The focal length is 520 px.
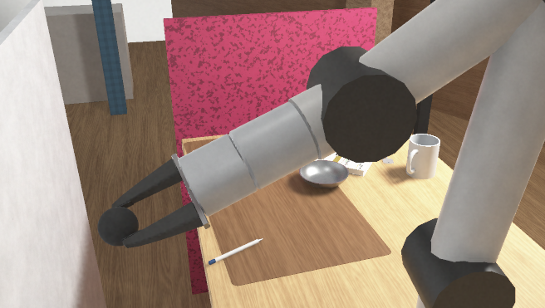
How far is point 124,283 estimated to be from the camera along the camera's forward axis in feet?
6.739

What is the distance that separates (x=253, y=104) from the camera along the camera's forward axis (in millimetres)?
1705

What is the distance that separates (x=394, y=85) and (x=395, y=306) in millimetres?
474

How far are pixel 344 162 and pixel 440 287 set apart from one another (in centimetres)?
72.9

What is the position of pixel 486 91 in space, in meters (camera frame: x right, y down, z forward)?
(0.222, -0.065, 0.535)

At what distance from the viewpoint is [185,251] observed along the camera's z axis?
2.233 meters

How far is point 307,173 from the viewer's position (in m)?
1.261

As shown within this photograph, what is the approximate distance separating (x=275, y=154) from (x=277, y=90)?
117.2 centimetres

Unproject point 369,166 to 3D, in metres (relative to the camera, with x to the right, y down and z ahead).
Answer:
(0.246, 0.032, 1.313)

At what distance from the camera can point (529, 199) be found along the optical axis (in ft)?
8.492

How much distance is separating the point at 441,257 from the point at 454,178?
3.88 inches

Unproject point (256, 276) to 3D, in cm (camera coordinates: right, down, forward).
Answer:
(-3.0, 22.2, 93.9)

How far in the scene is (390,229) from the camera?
106.7 centimetres

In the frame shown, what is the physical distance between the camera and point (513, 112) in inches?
20.26

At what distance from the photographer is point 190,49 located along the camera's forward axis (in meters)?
1.579

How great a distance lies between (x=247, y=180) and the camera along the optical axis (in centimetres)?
55.1
